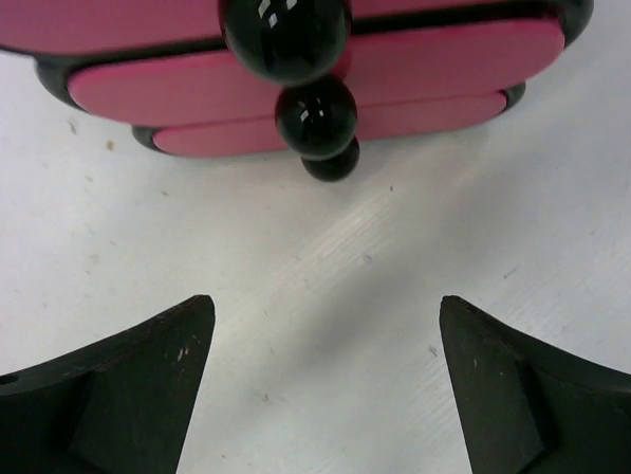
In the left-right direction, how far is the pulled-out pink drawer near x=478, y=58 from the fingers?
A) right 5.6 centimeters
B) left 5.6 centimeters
A
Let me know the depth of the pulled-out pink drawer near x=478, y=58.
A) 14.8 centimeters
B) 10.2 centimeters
A
